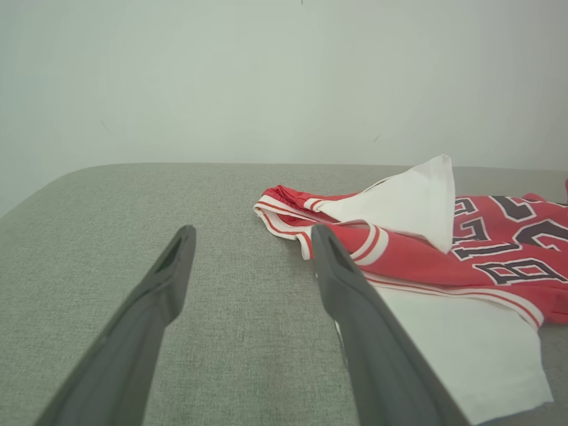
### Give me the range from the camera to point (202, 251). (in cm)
26.5 centimeters.

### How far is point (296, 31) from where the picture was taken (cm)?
55.9 centimeters.

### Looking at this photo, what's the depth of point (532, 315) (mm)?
217 millimeters.

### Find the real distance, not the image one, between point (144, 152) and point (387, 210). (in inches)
21.7 inches.

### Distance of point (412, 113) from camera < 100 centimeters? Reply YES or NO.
YES.

